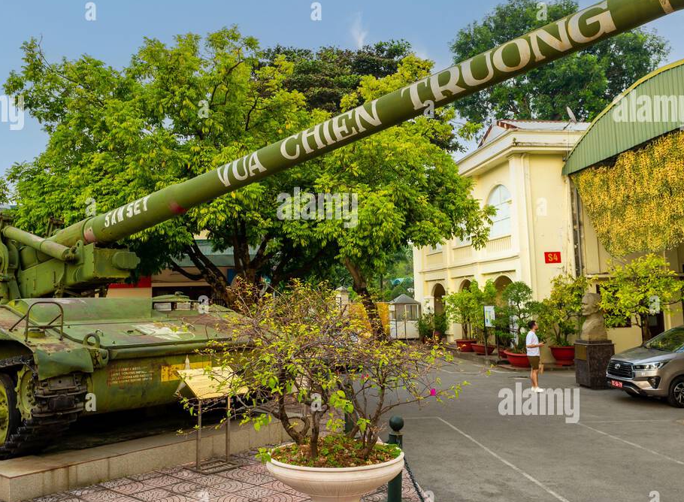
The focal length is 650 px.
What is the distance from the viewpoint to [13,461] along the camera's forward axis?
683cm

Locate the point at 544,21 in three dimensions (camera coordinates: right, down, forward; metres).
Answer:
(10.60, -12.05, 34.35)

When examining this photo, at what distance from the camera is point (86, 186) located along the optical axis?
42.8 ft

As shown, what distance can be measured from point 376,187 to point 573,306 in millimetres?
7679

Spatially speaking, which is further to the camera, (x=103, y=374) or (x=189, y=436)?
(x=189, y=436)

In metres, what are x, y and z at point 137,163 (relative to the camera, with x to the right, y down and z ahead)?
(-4.03, -1.72, 12.59)

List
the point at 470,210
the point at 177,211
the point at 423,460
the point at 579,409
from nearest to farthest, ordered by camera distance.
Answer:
the point at 177,211
the point at 423,460
the point at 579,409
the point at 470,210

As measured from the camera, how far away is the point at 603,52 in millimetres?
38923

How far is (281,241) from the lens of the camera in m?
14.6

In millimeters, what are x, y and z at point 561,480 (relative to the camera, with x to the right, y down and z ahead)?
(2447, 2570, 7406)

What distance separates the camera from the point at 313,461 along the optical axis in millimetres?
4616

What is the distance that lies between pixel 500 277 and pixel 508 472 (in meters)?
15.6

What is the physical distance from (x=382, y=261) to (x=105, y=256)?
6461 mm

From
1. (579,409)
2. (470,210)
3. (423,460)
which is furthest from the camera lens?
(470,210)

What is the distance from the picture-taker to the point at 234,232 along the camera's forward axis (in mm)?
13940

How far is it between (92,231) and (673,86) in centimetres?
1333

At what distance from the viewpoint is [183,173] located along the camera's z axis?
515 inches

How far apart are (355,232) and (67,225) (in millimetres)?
5734

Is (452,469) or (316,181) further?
(316,181)

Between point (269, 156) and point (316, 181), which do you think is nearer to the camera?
point (269, 156)

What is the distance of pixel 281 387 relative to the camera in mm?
4741

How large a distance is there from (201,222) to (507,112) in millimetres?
29780

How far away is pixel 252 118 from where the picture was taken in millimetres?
14274
